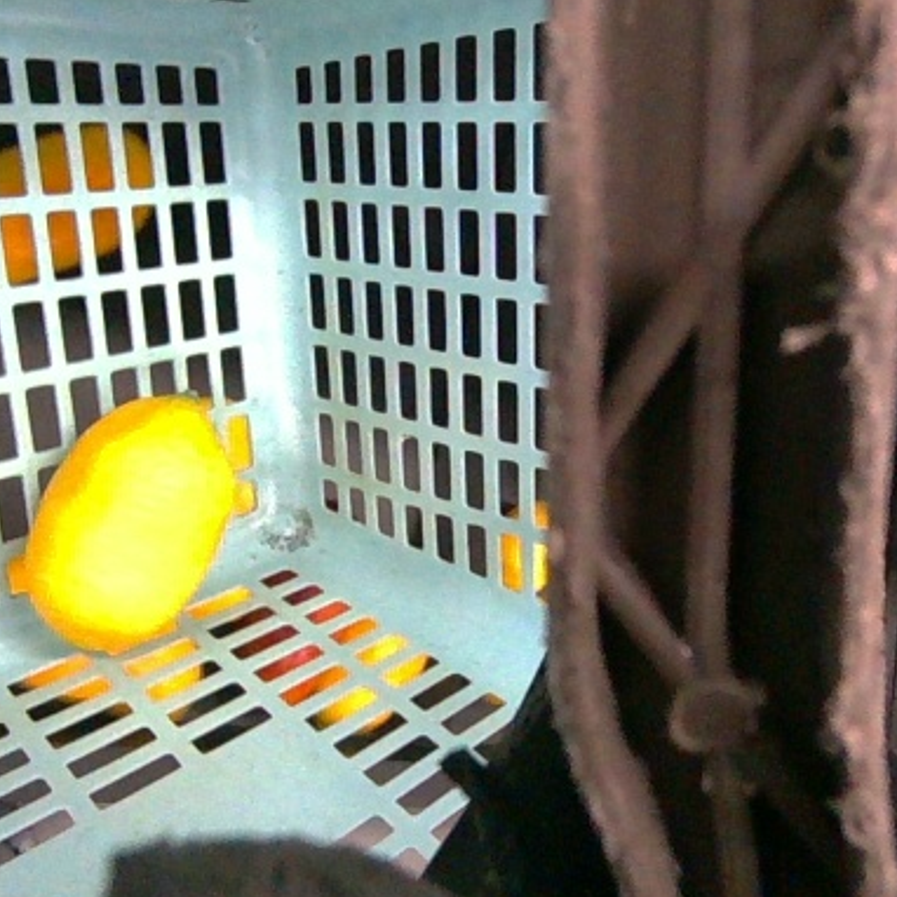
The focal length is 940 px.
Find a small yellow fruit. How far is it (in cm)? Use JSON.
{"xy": [132, 517], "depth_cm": 28.8}
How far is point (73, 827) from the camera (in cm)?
23.8
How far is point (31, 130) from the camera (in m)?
0.282
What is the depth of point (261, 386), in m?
0.351
